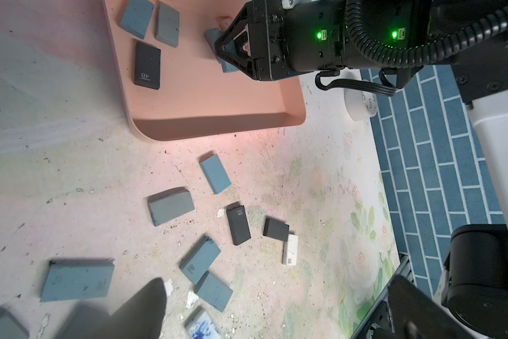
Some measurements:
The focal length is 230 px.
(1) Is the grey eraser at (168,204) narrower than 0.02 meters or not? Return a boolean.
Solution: false
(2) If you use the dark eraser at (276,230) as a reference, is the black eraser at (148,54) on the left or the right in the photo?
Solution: left
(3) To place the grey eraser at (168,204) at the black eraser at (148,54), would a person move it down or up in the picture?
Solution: up
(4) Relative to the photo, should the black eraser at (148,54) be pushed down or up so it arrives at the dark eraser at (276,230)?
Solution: down
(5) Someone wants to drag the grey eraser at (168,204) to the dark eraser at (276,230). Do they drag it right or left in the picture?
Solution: right
